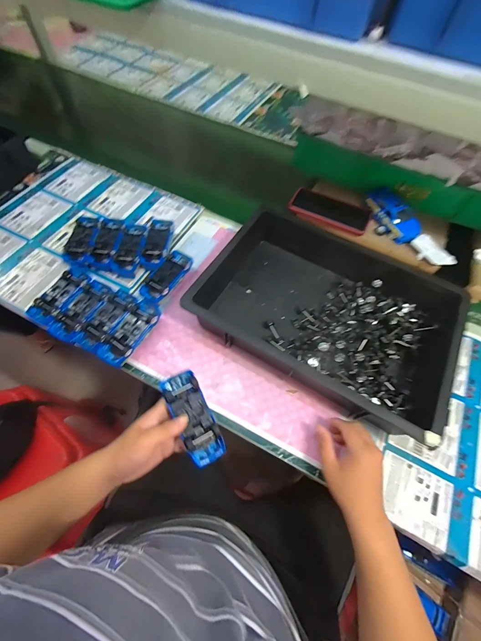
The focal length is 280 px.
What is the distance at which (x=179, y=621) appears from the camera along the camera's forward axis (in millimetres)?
250

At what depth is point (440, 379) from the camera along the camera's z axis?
0.44 m

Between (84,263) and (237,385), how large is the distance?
0.41m

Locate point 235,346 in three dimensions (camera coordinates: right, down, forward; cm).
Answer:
(-1.0, 5.0, 53.3)

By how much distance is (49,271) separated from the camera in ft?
1.99

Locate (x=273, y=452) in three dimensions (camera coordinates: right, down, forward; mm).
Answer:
(55, 217, 455)

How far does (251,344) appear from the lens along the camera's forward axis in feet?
1.75

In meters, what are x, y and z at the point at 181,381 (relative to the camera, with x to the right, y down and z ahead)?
(-0.089, 0.093, 0.421)

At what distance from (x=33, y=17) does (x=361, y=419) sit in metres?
1.80

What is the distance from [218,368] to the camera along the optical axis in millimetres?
519

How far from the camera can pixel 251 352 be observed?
1.731ft

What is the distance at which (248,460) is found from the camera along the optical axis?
3.595 ft

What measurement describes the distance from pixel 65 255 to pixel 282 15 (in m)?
0.56

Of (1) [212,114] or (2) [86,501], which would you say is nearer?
(2) [86,501]

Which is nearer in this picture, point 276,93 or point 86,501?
point 86,501

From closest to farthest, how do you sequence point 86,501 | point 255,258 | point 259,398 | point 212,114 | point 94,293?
1. point 86,501
2. point 259,398
3. point 94,293
4. point 255,258
5. point 212,114

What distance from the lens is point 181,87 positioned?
106.5 centimetres

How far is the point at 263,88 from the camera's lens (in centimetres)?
111.1

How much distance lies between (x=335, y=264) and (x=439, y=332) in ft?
1.17

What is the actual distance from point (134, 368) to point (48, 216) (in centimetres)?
47.9

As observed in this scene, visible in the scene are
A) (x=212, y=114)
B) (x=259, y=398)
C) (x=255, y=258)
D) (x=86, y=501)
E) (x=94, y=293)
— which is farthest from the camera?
(x=212, y=114)

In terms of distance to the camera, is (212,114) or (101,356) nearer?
(101,356)

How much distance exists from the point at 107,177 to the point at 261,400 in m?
0.73
